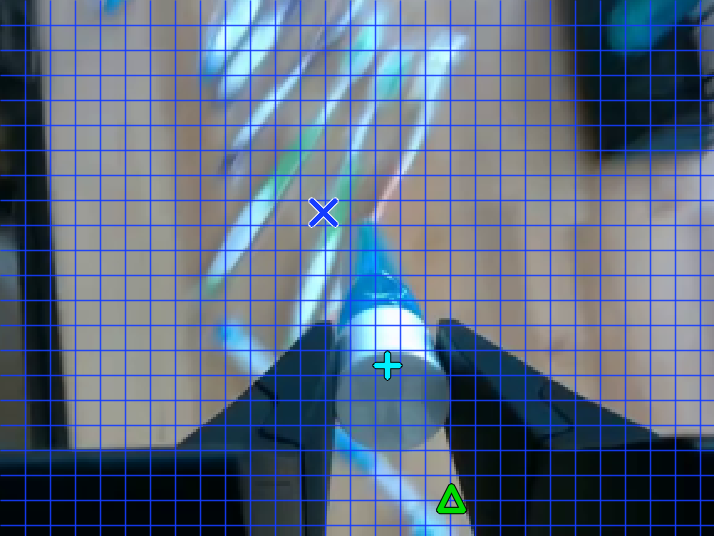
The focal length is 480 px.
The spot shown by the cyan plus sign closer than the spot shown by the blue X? Yes
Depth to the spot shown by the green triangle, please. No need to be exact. 28 centimetres
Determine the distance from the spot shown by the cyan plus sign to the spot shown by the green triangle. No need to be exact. 23 centimetres
